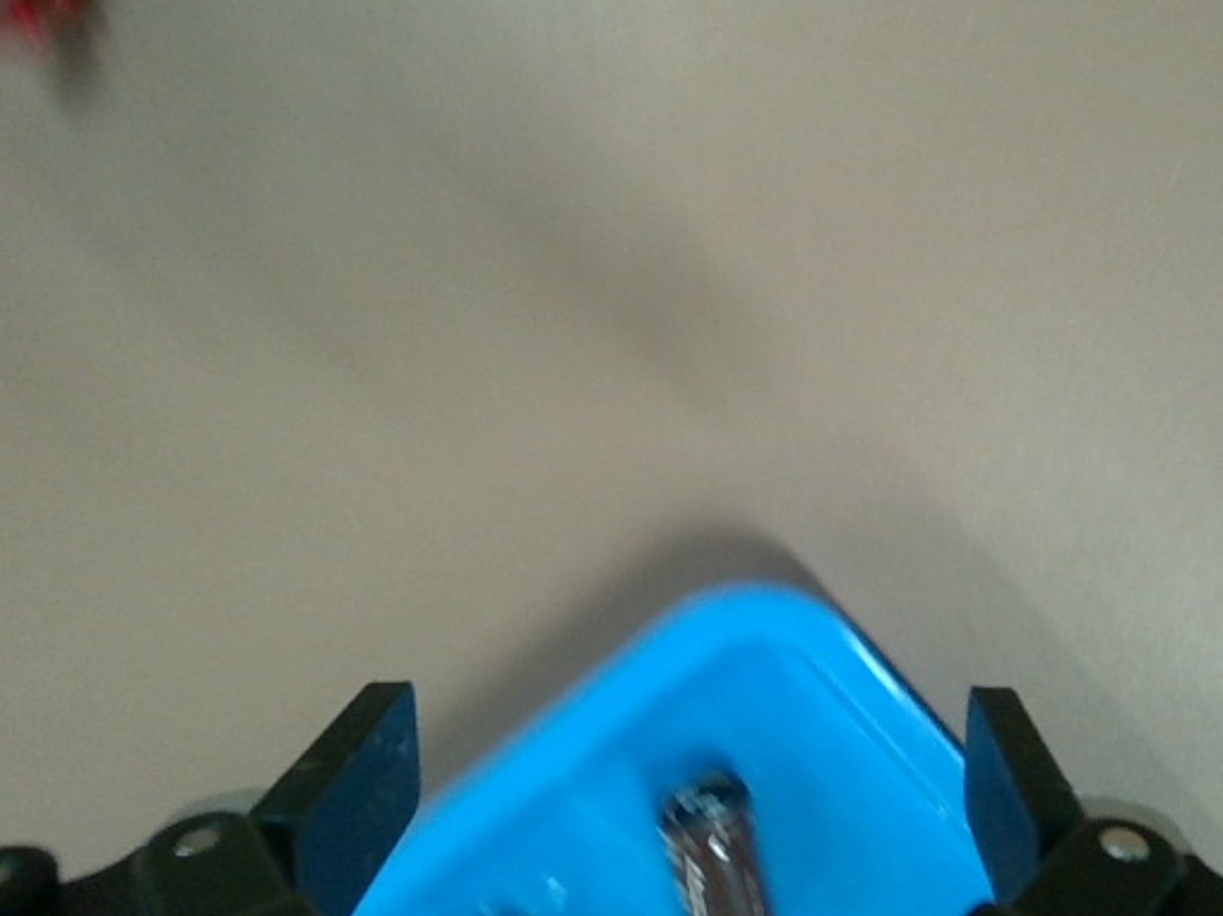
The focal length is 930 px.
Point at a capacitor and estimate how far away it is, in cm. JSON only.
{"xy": [722, 871], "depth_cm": 27.2}
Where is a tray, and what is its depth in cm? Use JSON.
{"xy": [827, 727], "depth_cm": 29.0}
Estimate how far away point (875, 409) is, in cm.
27.9
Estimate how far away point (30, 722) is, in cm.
30.4
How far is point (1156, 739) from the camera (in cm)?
29.1
